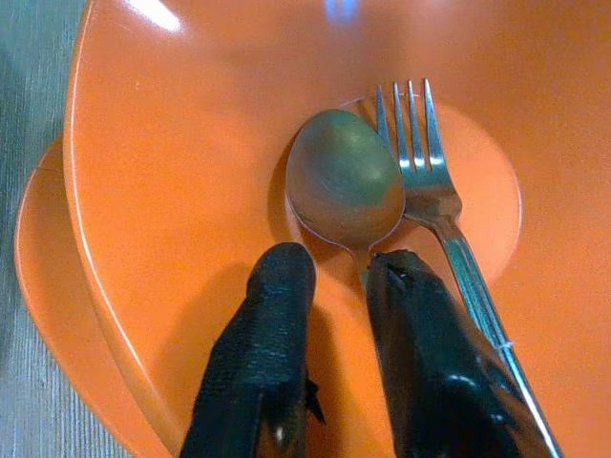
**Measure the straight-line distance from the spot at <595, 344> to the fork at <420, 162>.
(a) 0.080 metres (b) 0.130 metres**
a

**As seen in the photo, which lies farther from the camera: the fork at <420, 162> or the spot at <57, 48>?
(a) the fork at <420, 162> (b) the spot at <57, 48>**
b

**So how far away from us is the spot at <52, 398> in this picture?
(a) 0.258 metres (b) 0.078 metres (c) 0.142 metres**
c

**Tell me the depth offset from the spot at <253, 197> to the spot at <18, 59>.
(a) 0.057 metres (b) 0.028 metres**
a

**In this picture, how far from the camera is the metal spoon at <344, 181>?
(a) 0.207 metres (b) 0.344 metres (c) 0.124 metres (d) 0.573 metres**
c

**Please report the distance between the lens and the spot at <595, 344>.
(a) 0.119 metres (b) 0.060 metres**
a

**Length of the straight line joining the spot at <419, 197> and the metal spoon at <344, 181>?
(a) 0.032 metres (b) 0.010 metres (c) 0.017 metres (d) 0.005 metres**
a

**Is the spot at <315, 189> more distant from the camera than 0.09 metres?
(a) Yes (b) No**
a

